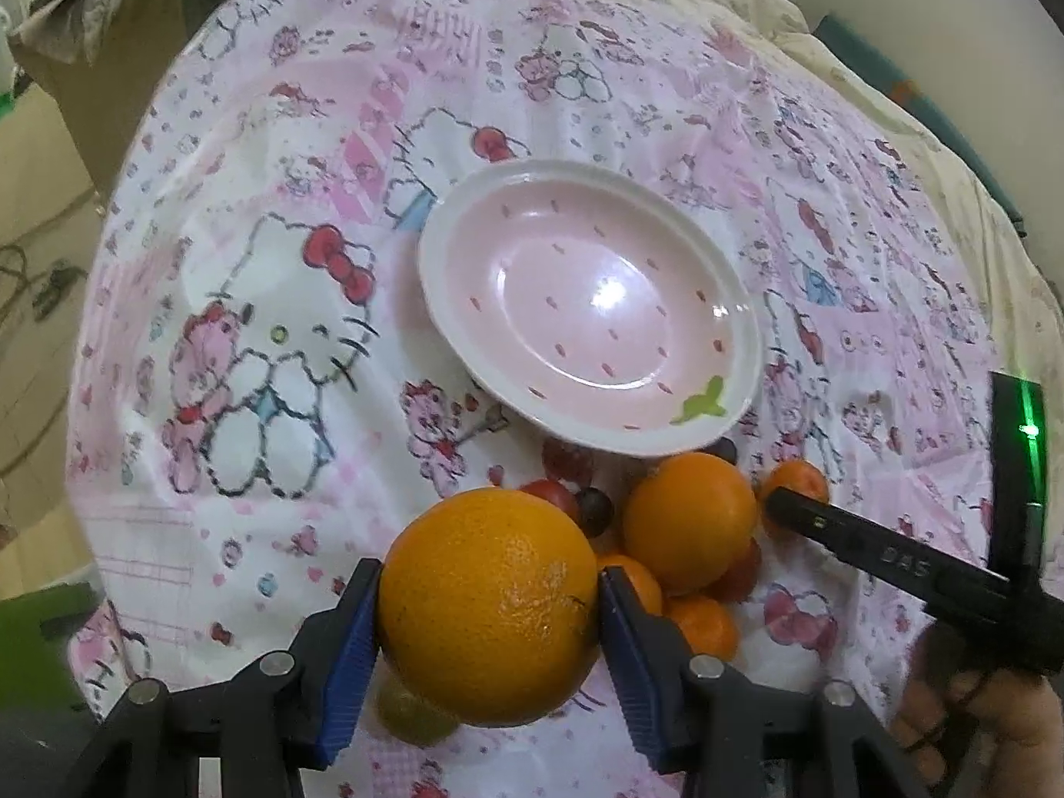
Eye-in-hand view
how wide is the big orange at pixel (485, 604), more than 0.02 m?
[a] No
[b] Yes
[b] Yes
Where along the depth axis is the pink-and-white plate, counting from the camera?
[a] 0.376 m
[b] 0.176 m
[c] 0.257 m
[c] 0.257 m
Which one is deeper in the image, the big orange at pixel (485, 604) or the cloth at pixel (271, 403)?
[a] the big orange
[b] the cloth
[b] the cloth
